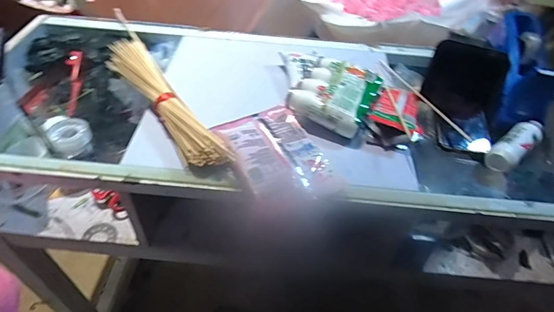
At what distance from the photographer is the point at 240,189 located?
47.3 centimetres

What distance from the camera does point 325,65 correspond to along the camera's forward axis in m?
0.60

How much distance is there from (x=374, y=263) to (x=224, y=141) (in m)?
0.30

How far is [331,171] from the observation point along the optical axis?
1.559ft

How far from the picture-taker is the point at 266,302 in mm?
1232

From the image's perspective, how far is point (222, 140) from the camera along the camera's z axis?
480 mm

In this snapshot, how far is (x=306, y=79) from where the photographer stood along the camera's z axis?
1.861 feet

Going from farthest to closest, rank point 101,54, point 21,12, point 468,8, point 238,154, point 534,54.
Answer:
point 21,12 > point 468,8 > point 101,54 > point 534,54 > point 238,154

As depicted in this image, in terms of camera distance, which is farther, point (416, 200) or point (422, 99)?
point (422, 99)

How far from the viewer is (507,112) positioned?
0.55 meters

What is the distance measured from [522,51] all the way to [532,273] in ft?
1.21

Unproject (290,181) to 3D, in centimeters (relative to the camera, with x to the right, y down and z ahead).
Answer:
(1.7, 3.1, 44.5)

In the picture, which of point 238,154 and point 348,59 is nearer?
point 238,154

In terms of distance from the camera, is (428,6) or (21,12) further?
(21,12)

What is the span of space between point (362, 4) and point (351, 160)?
0.60 meters

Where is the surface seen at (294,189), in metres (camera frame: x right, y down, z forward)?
(0.021, 0.041, 0.444)

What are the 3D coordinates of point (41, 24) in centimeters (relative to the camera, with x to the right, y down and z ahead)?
(-46.2, -25.7, 71.8)

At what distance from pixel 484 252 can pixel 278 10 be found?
90.0 centimetres

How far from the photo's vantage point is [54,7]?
1342mm

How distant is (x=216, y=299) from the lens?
1227mm

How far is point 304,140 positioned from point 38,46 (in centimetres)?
55.3

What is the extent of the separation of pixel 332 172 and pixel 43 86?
57.0 centimetres

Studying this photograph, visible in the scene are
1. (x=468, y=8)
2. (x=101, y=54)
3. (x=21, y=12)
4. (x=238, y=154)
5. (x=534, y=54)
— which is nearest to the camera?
(x=238, y=154)
